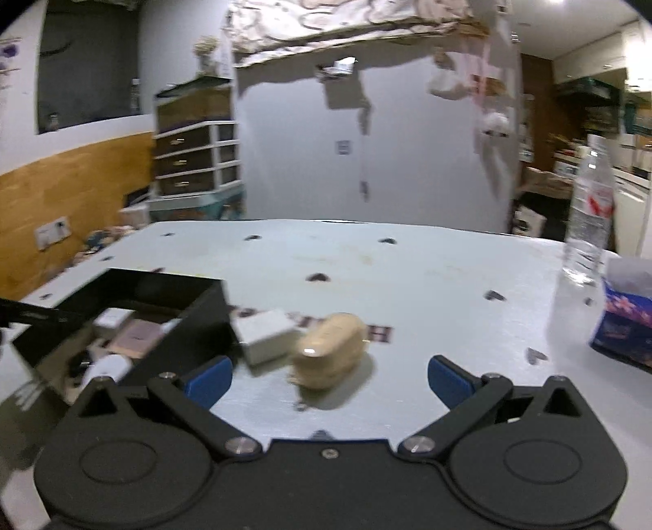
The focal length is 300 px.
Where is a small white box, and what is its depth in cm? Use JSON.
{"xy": [267, 334], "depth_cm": 25.8}
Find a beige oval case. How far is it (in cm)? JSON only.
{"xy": [330, 352], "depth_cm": 22.0}
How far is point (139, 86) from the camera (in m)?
1.130
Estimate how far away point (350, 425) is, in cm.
20.2
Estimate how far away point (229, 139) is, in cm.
112.0
